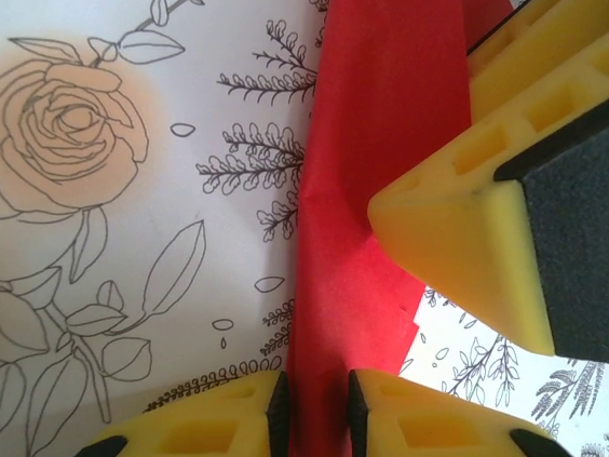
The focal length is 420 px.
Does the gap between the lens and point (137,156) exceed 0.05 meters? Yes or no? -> yes
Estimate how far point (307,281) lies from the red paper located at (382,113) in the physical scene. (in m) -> Straight-line distance, the red paper located at (382,113) to point (307,281): 0.044 meters.
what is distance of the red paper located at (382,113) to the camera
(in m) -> The image puts the red paper located at (382,113) at a depth of 0.101 meters.
